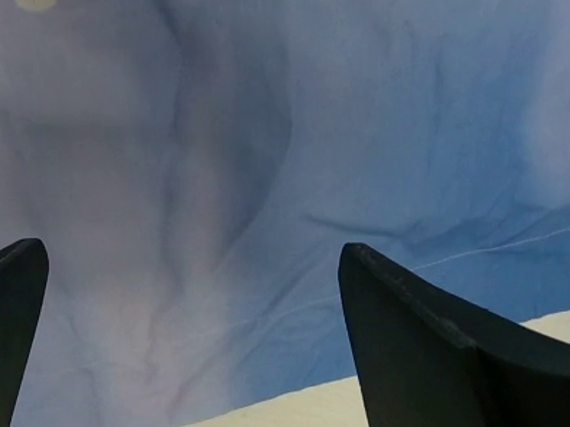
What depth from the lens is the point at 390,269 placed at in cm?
12.3

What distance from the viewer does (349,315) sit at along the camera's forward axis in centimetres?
14.5

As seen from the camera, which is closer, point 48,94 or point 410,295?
point 410,295

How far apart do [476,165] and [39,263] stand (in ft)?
0.538

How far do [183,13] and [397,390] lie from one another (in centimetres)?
11.7

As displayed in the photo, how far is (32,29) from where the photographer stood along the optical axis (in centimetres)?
15.0

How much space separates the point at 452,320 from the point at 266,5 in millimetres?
113

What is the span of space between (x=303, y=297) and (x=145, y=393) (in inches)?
3.12

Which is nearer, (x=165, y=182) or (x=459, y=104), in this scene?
(x=165, y=182)

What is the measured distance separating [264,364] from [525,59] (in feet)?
0.521

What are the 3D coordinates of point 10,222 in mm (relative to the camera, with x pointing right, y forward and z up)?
(-91, 178, -3)

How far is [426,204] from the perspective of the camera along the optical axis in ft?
0.747

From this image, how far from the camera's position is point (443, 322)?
0.094m

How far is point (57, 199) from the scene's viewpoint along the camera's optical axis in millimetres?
180

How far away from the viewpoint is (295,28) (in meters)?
0.175

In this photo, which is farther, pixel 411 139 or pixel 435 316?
pixel 411 139

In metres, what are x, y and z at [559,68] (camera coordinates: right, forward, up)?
(0.099, 0.216, 0.053)

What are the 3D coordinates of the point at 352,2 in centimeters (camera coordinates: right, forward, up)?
(2.1, 17.6, 6.6)

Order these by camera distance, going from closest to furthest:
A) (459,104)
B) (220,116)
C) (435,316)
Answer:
(435,316), (220,116), (459,104)

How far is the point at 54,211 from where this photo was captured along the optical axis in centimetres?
18.1

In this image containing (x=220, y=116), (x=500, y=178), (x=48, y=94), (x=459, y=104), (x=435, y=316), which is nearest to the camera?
(x=435, y=316)

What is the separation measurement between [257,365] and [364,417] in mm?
78

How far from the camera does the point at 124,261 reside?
20.0cm
